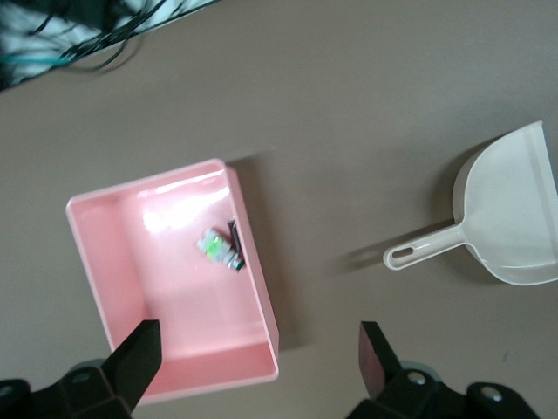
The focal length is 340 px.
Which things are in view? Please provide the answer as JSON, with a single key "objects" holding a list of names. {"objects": ["pink bin", "white dustpan", "small parts with green and black areas", "dark cables", "black gripper jaws"]}
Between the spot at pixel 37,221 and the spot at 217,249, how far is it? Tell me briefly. They're about 33.3 cm apart.
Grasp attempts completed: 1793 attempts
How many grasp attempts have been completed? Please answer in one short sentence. A total of 1793 grasp attempts have been completed.
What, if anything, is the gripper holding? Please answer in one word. Nothing
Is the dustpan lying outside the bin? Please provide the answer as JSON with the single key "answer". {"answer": "yes"}
